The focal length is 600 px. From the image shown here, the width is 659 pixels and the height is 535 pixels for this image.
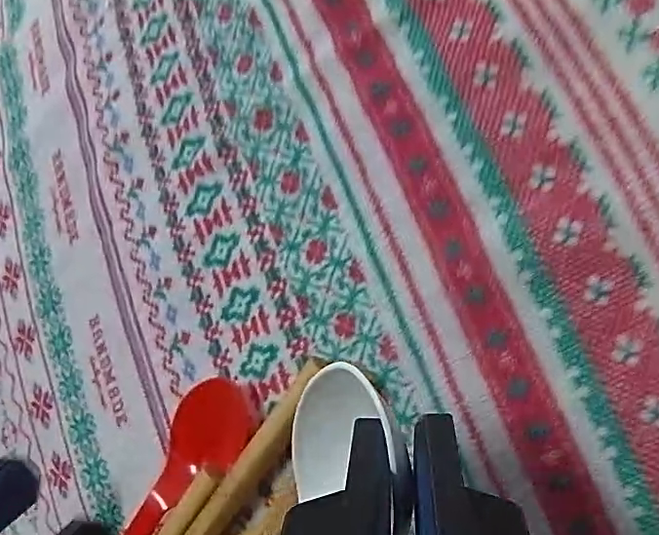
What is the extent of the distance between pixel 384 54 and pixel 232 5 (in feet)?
0.198

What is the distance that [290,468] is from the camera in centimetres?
16.9

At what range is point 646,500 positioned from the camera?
4.63 inches

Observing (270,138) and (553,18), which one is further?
(270,138)

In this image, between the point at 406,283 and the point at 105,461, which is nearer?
the point at 406,283

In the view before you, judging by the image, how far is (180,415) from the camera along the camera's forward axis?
0.192 meters

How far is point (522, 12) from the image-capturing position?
138mm

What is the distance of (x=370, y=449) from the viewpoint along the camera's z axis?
10.9cm

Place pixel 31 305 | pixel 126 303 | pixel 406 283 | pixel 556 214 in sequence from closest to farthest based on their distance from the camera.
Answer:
pixel 556 214
pixel 406 283
pixel 126 303
pixel 31 305

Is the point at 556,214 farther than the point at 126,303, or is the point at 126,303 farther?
the point at 126,303

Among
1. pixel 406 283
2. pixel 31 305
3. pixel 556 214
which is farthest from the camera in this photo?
pixel 31 305

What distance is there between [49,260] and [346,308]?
0.456 feet

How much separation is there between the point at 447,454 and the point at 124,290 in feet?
0.464

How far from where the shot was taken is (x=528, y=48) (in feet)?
0.448

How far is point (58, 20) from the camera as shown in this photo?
0.259 meters

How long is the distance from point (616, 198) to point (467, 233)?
0.033 m

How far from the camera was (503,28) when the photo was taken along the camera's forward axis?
14.0 cm

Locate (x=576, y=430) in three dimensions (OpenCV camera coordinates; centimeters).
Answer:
(4.9, 3.3, 12.7)

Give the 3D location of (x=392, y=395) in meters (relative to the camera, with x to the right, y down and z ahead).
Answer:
(0.014, 0.029, 0.153)

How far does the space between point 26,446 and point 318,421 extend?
15.8 centimetres

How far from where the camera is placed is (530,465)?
0.132m

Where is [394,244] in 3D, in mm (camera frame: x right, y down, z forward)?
(15, -5, 155)

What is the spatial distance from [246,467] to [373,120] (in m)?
0.093
